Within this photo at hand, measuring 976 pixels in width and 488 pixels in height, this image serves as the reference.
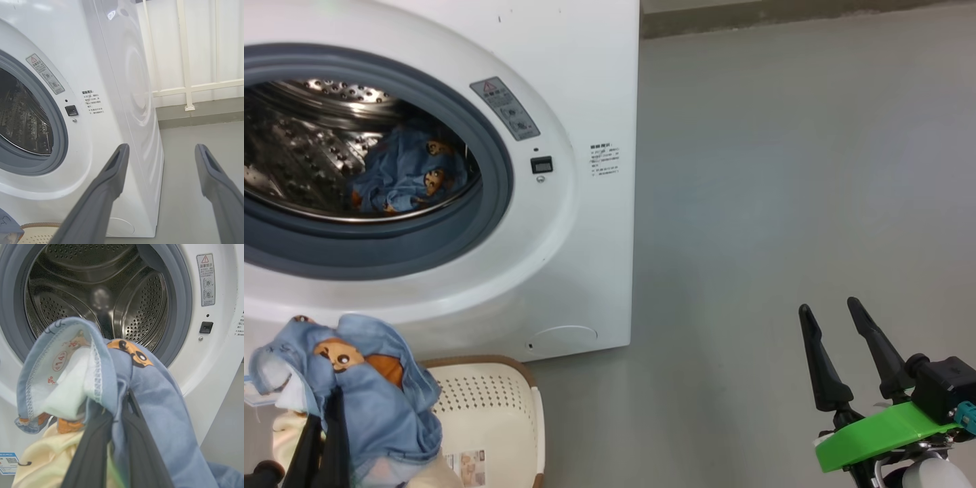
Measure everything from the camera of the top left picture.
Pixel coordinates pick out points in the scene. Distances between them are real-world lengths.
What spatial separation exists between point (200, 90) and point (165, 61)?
30.1 cm

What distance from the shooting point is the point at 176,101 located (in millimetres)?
1062

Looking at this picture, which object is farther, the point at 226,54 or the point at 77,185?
the point at 226,54

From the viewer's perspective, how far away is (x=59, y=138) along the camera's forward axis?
1.299 ft

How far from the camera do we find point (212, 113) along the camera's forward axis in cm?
89.5

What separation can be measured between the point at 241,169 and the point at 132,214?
456mm

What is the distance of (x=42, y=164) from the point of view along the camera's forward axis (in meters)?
0.451

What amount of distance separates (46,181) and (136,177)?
255mm

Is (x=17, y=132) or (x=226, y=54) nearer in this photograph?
(x=17, y=132)

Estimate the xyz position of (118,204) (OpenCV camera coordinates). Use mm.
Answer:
(-9, 207, 423)

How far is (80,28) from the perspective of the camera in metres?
0.256

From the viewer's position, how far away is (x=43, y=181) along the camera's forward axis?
1.590ft

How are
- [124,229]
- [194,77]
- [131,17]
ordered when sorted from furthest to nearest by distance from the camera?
1. [194,77]
2. [124,229]
3. [131,17]

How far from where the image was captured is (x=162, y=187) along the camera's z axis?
2.093ft

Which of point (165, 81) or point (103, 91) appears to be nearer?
point (103, 91)

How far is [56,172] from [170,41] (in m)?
0.822

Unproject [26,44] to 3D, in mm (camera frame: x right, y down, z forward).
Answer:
(-164, -135, 318)

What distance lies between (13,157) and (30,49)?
1.174 ft

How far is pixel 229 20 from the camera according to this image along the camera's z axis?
0.749 metres

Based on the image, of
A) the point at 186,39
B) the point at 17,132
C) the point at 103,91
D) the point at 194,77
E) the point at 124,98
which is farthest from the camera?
the point at 194,77

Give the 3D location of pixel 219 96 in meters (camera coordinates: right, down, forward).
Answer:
(0.628, -0.165, 0.978)

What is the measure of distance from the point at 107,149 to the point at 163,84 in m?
0.761

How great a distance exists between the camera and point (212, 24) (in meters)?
0.782
